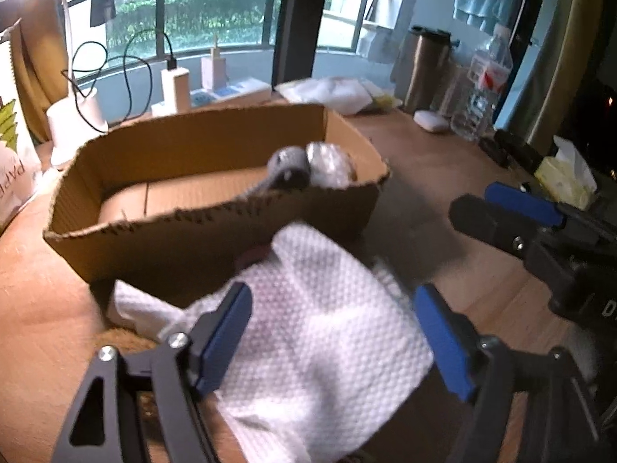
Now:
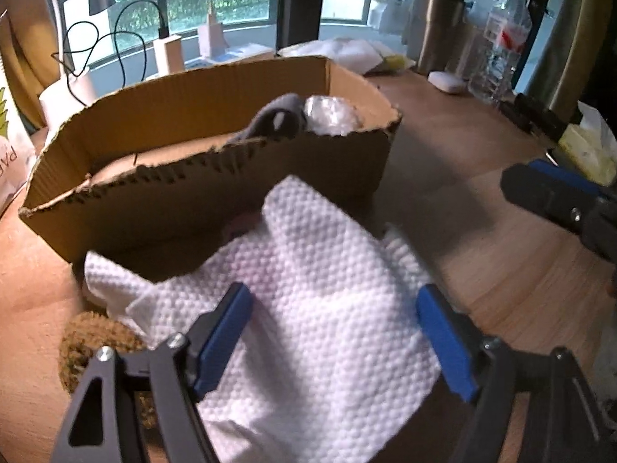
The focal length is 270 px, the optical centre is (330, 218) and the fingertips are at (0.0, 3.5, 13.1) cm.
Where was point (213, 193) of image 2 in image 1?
[232, 231]
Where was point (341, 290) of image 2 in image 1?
[341, 307]
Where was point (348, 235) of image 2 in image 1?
[343, 262]
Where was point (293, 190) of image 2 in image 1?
[297, 230]
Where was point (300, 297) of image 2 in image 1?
[308, 314]
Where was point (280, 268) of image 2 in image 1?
[291, 290]
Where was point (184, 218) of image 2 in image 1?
[204, 249]
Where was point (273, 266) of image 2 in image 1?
[285, 288]
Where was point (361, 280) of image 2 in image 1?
[356, 297]
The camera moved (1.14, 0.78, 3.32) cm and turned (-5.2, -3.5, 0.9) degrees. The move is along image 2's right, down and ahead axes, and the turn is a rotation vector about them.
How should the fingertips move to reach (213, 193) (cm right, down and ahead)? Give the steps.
In image 1: (232, 231)
Lens distortion: too large to triangulate
Estimated depth ≈ 13.8 cm
Right of the camera ≈ -6.4 cm
Down from the camera ≈ -1.3 cm
From the fingertips = (right, down, depth) - fingertips = (-6.4, -1.3, 13.8) - (0.0, 3.5, 13.1) = (-6.4, -4.8, 0.7) cm
Between the fingers? no
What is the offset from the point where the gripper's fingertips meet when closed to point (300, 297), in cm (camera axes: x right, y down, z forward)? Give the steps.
In image 1: (308, 314)
Lens distortion: small
Corrected for the turn = (308, 314) rotated by (5.2, 3.5, -0.9) degrees = (326, 287)
Shift in x = 326 - 300 = 26 px
Pixels from centre = 326 - 330 = -4 px
Depth = (focal length · move right - pixels from centre · move ahead) / shift = (270 · 1.14 - (-4) · 3.32) / 26 = (307.8 - (-13.28)) / 26 = 321.08 / 26 = 12.3 cm
Right of the camera ≈ -1.5 cm
Down from the camera ≈ 3.7 cm
From the fingertips = (right, down, depth) - fingertips = (-1.5, 3.7, 12.3) - (0.0, 3.5, 13.1) = (-1.5, 0.2, -0.8) cm
Between the fingers? yes
